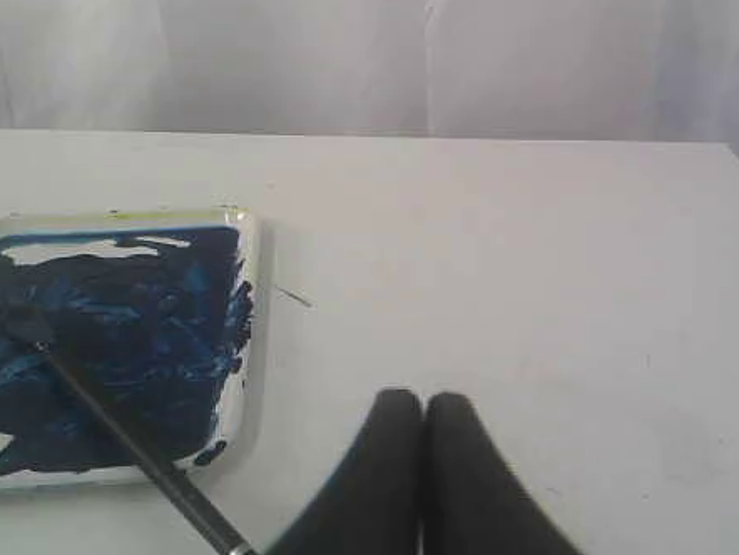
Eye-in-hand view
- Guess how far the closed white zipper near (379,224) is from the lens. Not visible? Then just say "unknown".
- unknown
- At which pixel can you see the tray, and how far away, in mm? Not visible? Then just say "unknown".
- (238,363), 465 mm
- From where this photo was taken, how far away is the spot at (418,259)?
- Approximately 572 mm.
